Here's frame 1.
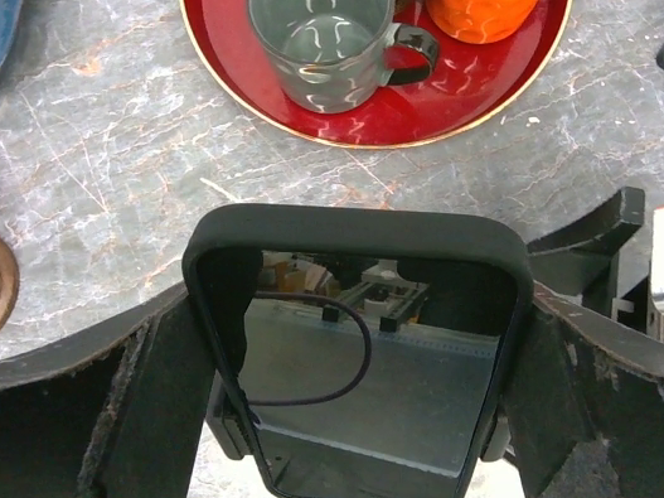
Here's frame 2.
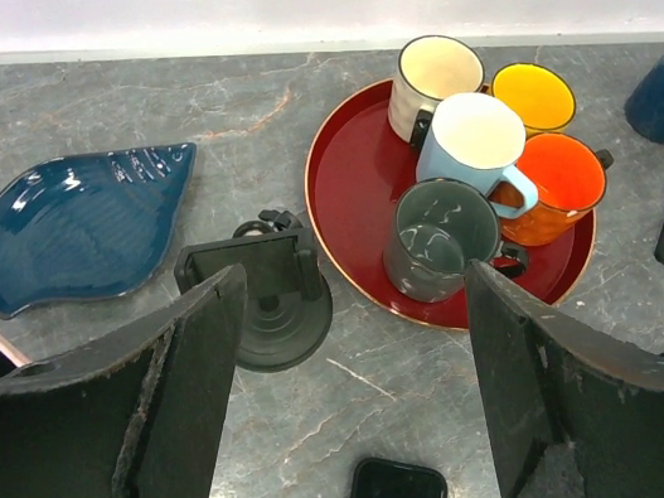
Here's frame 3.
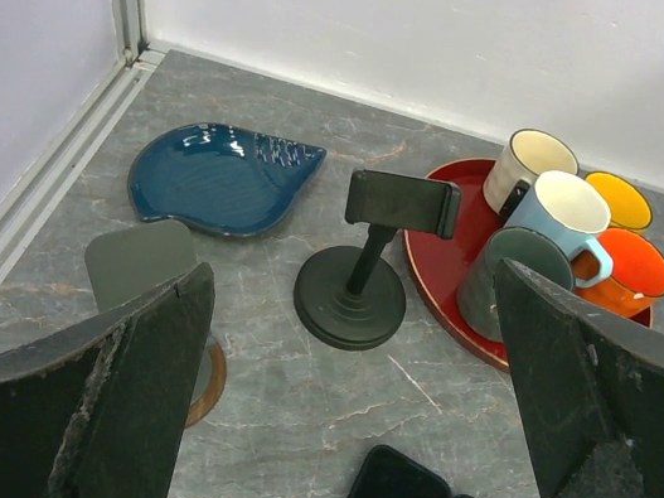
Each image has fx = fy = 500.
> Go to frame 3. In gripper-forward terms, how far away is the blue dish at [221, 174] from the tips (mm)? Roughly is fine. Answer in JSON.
{"answer_mm": 296}
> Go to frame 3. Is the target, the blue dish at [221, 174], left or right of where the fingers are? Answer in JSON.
{"answer": "left"}
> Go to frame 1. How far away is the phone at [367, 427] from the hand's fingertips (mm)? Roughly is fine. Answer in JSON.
{"answer_mm": 45}
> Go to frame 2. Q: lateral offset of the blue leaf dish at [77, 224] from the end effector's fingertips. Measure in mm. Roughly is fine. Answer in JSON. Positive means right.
{"right_mm": -259}
